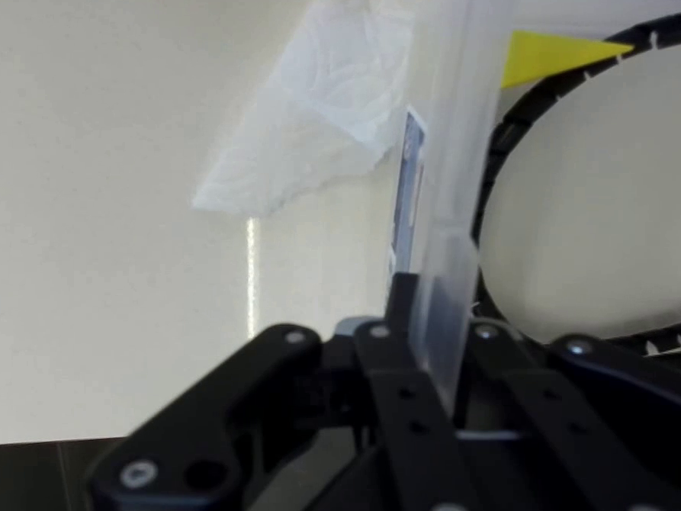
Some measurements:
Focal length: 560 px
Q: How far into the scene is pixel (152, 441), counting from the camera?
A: 3.5 inches
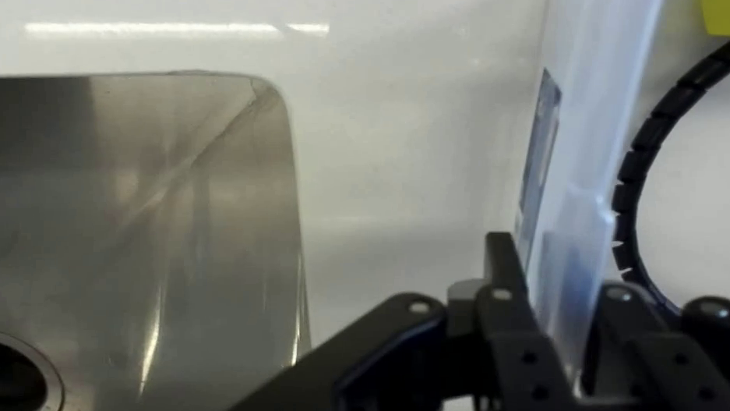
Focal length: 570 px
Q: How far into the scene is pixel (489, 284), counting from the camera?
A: 5.2 inches
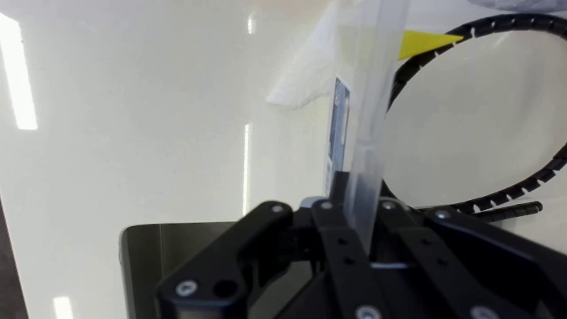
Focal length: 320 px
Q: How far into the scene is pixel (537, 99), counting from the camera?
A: 12.1 inches
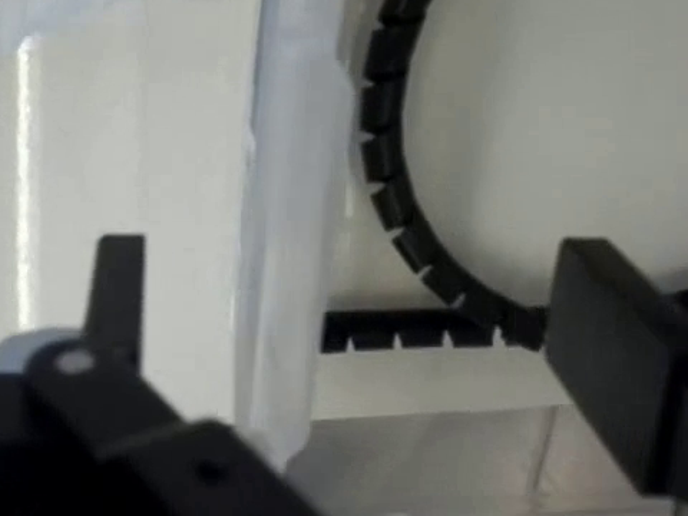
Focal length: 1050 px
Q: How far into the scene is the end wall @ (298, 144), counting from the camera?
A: 10.2 inches
